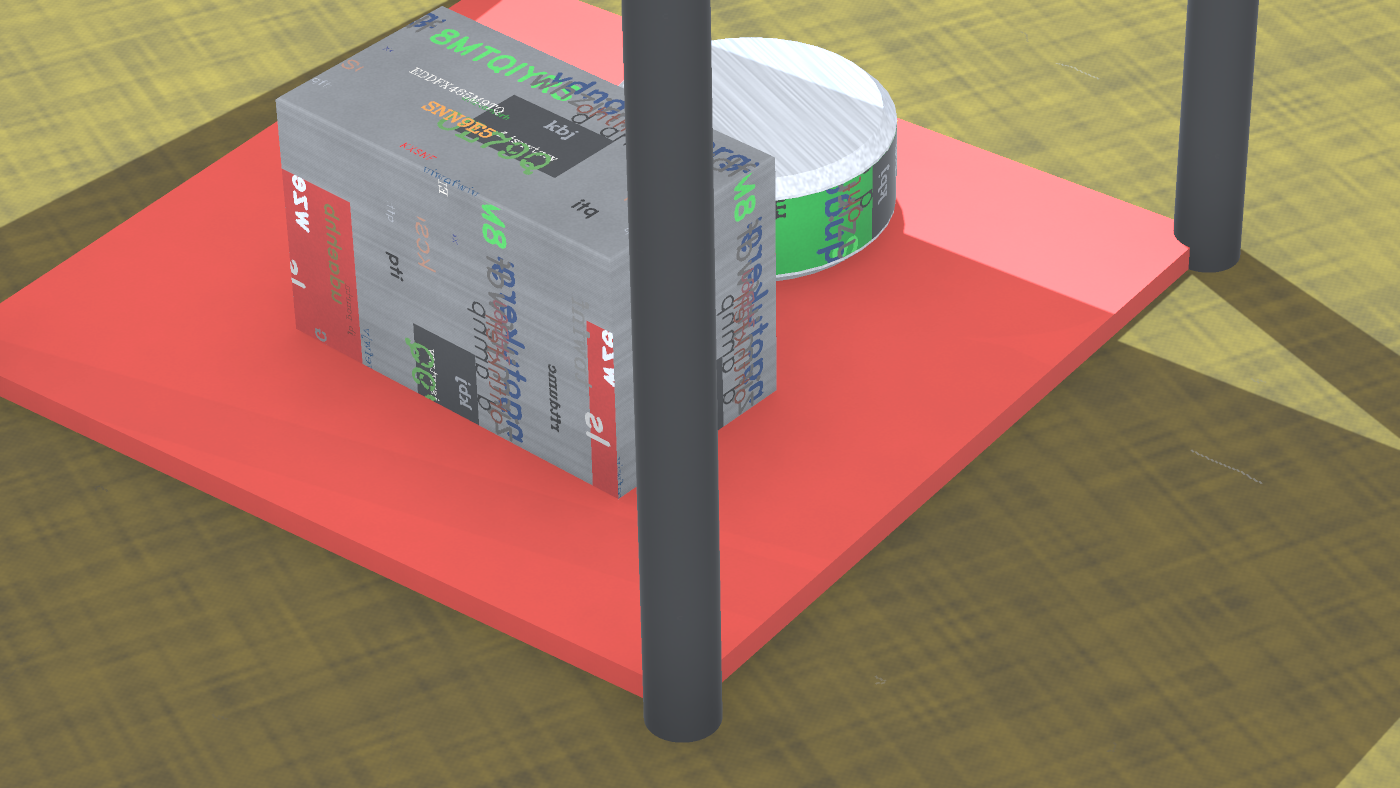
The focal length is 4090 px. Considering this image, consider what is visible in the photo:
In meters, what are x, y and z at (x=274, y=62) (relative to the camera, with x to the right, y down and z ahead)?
(-0.133, -0.104, 1.277)

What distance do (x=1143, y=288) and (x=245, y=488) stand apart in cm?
26.1

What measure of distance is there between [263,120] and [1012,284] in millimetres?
246

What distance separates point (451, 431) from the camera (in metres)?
1.105

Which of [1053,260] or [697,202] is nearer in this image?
[697,202]

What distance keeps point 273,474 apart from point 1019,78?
29.8 centimetres

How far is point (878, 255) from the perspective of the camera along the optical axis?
117.1 centimetres

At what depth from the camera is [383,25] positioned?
1.294 m

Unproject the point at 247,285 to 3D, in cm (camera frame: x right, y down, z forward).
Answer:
(-12.9, -3.1, 116.3)

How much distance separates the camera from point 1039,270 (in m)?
1.163

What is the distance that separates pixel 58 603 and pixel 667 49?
0.865 ft

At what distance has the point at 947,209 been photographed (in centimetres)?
118.9

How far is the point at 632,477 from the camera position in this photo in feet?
3.540

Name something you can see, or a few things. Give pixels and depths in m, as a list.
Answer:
- box (502, 239): 1.060 m

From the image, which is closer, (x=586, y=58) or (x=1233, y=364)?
(x=1233, y=364)

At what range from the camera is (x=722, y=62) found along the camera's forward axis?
1191 mm

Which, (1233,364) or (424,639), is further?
(1233,364)

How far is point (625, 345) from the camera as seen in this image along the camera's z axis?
1053mm
